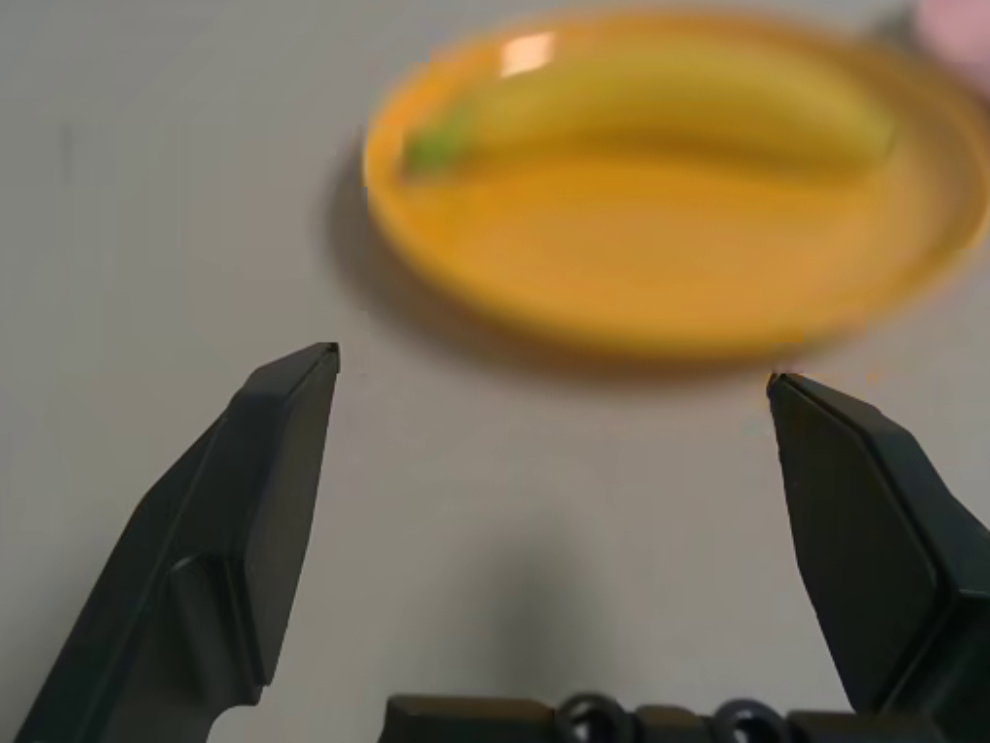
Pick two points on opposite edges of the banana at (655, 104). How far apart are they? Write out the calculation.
True size ≈ 15.6 cm
Edges: (445, 107), (875, 101)
Size in the image = √((875 - 445)² + (107 - 101)²) = 430 px
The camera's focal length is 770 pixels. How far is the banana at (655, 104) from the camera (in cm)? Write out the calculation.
Distance from the camera = focal length × true size / size in the image = 770 × 15.6 / 430 = 27.9 cm
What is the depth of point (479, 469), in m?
0.194
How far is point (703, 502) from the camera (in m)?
0.181
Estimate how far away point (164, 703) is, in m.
0.074
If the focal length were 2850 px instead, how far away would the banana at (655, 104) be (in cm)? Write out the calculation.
Distance from the camera = focal length × true size / size in the image = 2850 × 15.6 / 430 = 103.4 cm
